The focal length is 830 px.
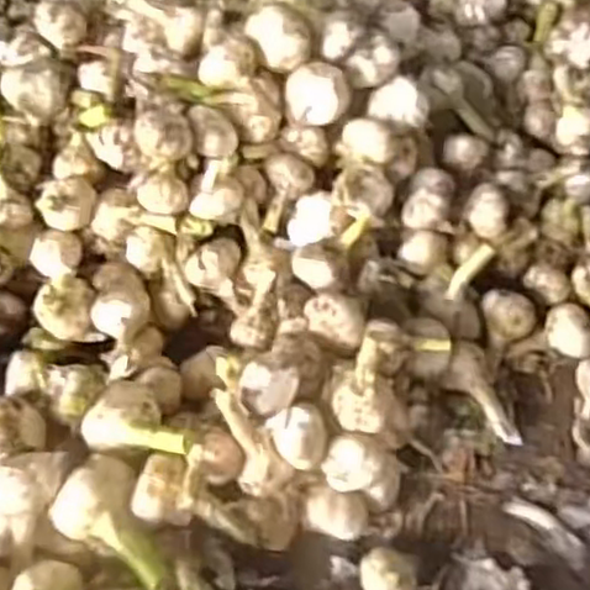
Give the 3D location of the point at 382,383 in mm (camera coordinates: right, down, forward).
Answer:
(70, 70, 685)

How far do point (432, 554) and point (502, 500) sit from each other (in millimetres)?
80

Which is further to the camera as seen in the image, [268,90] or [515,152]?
[515,152]

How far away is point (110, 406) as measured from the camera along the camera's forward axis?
68.2 cm

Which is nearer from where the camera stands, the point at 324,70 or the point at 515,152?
the point at 324,70

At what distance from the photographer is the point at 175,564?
642 millimetres

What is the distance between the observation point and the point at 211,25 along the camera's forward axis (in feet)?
2.61

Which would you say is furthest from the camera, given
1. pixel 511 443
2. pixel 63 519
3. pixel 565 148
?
pixel 565 148

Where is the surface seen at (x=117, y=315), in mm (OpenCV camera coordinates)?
(-162, 17, 762)

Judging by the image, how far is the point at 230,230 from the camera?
2.637 feet

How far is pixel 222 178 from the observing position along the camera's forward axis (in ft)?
2.43

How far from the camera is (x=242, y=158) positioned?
0.80 m

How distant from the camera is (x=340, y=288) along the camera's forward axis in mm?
750

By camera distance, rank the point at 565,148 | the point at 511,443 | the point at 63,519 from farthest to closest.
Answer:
the point at 565,148, the point at 511,443, the point at 63,519

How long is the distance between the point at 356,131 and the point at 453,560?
38.4 cm

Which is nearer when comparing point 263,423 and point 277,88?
point 263,423

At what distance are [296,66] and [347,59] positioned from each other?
2.08 inches

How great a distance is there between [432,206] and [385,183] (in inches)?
1.94

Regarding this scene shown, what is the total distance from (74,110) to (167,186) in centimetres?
15.1

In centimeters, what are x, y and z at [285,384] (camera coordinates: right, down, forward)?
(-0.8, 7.1, 68.0)

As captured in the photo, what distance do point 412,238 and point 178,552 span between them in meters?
0.35

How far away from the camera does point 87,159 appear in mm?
798

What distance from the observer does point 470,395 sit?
0.77 m
